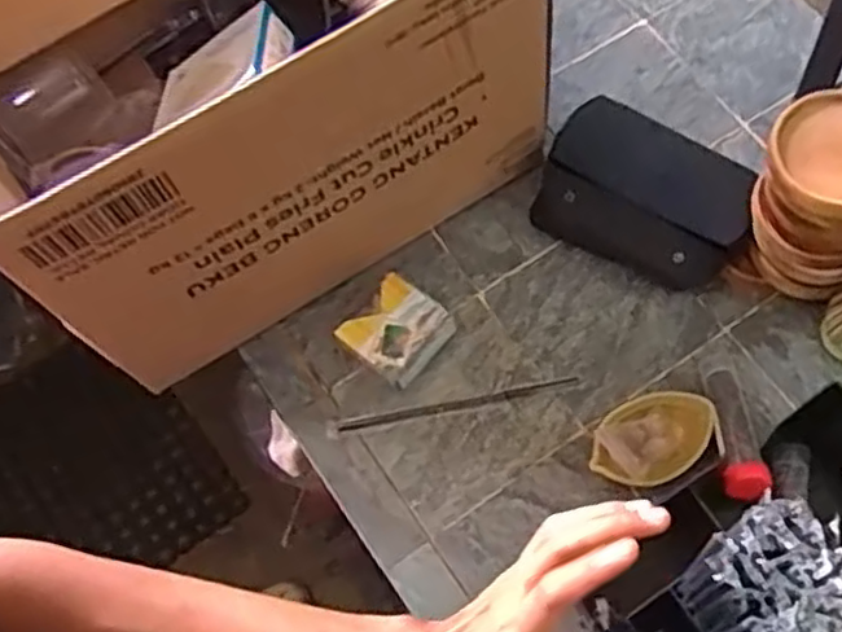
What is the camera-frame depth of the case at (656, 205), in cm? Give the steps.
Edges: (547, 153), (746, 242)
Real span parallel to the image plane ≈ 18.3 cm
Span in pixels = √((746 − 547)² + (242 − 153)²) = 218 px
Focal length ≈ 850 px
Depth = focal length × real span / span in pixels = 850 × 18.3 / 218 = 71.4 cm
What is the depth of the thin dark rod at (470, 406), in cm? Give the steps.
Edges: (330, 429), (580, 382)
Real span parallel to the image plane ≈ 20.3 cm
Span in pixels = √((580 − 330)² + (429 − 382)²) = 254 px
Depth = focal length × real span / span in pixels = 850 × 20.3 / 254 = 67.9 cm
